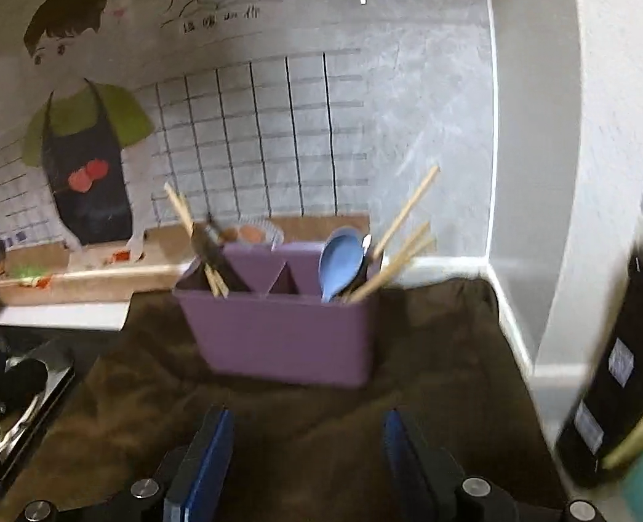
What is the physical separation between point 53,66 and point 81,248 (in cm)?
30.1

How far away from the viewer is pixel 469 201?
420 mm

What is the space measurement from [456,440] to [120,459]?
299 mm

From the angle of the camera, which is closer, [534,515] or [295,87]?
[534,515]

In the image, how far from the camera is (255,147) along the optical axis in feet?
1.408

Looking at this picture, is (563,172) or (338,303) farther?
(338,303)

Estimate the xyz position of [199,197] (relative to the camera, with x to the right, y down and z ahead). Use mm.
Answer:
(-156, -85, 468)

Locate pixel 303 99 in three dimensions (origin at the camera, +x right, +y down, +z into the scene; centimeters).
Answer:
(-1.9, -18.2, 39.8)

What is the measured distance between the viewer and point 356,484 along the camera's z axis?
0.248 metres

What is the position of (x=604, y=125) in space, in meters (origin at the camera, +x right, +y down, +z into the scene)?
(0.182, -0.096, 0.183)

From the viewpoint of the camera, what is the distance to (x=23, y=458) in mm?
267

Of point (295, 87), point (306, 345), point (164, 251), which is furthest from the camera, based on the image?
point (164, 251)

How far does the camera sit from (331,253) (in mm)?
331

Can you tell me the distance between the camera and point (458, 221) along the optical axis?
17.07 inches

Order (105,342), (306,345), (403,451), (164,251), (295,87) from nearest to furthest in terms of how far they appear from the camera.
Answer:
(403,451) < (306,345) < (295,87) < (105,342) < (164,251)

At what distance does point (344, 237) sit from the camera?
32.0cm

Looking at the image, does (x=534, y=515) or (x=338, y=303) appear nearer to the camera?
(x=534, y=515)

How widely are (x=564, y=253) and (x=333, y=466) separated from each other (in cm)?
24.0

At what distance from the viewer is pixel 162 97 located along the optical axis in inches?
16.16

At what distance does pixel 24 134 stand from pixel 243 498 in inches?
24.07

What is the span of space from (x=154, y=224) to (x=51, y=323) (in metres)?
0.277

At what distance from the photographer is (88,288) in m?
0.545

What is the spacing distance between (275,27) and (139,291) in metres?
0.390
